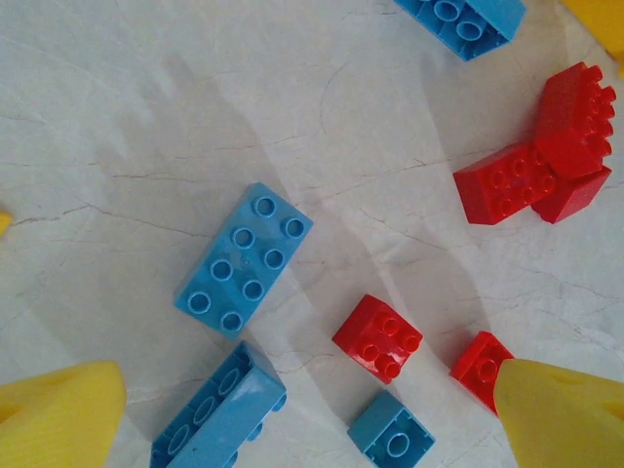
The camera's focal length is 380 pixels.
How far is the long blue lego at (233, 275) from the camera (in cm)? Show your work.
Real span ≈ 6.3 cm
Edges: (203, 321), (285, 200)
Apparent span = √((285 - 203)² + (321 - 200)²) = 146 px
Distance = focal length · real span / apparent span = 380 · 6.3 / 146 = 16.4 cm
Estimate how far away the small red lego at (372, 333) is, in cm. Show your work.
Real span ≈ 3.6 cm
Edges: (349, 316), (407, 360)
Apparent span = √((407 - 349)² + (360 - 316)²) = 73 px
Distance = focal length · real span / apparent span = 380 · 3.6 / 73 = 18.7 cm
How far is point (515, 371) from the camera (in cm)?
8.5
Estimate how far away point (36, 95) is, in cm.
15.2
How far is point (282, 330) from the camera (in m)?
0.193
